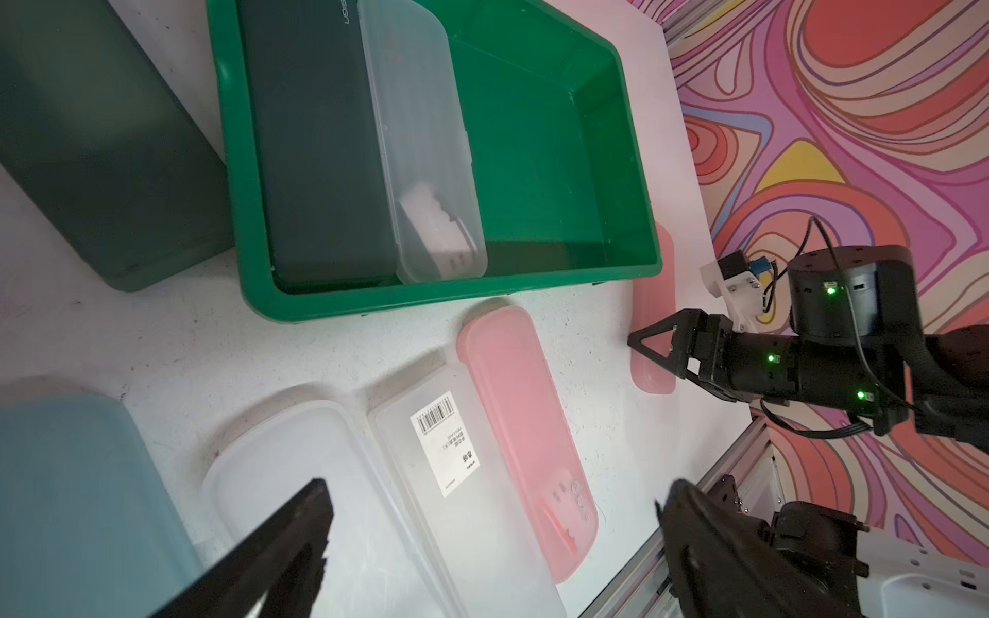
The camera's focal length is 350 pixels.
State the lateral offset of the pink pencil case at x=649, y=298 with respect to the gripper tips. Right 20.6 cm
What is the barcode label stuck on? A whitish, see-through plastic case
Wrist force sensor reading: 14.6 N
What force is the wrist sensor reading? 14.6 N
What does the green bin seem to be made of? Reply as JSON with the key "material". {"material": "plastic"}
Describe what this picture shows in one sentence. A white table holds a green bin and several plastic cases in pink, white and dark colours, with a black robot arm reaching in from the right and a swirly patterned surface behind it.
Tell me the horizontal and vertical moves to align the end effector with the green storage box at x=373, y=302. Left 6.3 cm and up 0.8 cm
